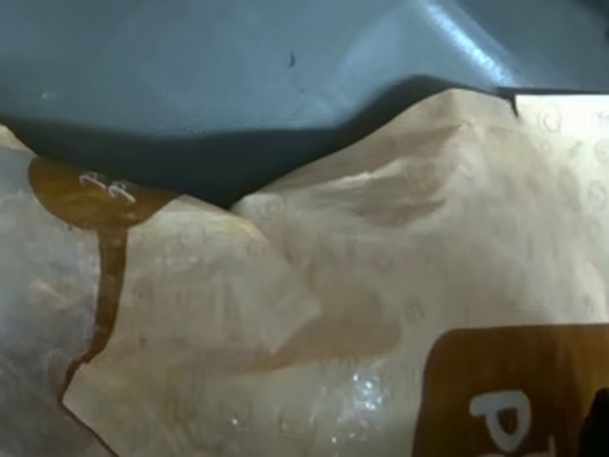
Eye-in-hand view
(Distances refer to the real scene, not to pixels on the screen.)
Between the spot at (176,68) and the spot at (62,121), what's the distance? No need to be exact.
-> 1 inch
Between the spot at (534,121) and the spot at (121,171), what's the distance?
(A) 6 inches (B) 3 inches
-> B
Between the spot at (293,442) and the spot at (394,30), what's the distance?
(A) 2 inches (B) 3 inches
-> B
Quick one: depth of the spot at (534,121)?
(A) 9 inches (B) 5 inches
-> B
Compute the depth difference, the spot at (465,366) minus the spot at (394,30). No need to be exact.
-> -1 inch
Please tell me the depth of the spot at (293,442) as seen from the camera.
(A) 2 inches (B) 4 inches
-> B
